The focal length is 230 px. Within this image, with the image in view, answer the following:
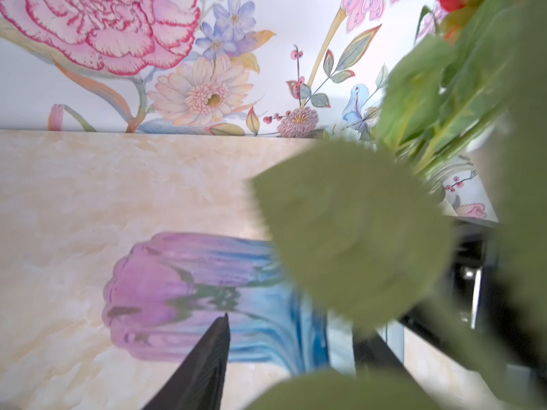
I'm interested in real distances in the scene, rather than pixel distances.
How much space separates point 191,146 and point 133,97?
0.09m

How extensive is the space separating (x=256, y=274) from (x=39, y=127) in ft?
1.04

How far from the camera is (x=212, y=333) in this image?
85 mm

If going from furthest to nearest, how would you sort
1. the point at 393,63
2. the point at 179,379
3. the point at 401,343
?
the point at 393,63
the point at 401,343
the point at 179,379

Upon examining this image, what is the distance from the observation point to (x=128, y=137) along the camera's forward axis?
1.111 ft

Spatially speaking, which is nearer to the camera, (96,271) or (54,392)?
(54,392)

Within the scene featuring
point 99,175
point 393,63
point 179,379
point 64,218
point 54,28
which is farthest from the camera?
point 393,63

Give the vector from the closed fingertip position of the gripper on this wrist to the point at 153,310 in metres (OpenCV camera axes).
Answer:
(-0.132, 0.054, 0.158)

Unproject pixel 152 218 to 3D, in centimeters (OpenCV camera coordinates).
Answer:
(-14.7, 1.6, 29.7)

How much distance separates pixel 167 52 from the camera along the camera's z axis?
27.6 cm

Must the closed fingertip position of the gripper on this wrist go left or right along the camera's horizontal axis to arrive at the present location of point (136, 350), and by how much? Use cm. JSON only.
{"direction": "left", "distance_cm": 13.8}

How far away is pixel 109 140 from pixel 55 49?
0.10 meters

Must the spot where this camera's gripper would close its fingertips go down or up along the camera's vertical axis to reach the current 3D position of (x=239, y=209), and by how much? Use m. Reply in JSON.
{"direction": "up", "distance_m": 0.042}

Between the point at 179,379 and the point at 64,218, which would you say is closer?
the point at 179,379

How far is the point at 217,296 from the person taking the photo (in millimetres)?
281

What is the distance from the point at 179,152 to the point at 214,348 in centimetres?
32.5

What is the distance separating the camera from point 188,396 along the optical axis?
6.3cm

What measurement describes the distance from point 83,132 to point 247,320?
0.31 m

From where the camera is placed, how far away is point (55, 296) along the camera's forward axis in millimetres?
234

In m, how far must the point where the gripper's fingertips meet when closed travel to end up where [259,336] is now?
0.20

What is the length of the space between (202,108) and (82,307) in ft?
0.88

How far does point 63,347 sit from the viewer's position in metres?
0.22

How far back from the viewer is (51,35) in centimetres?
23.5

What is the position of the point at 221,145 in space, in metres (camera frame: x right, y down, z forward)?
(-0.086, -0.095, 0.392)

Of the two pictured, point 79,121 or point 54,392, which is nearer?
point 54,392

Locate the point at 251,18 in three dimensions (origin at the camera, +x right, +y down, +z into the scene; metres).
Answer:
(-0.025, -0.209, 0.273)

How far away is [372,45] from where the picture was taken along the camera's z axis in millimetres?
359
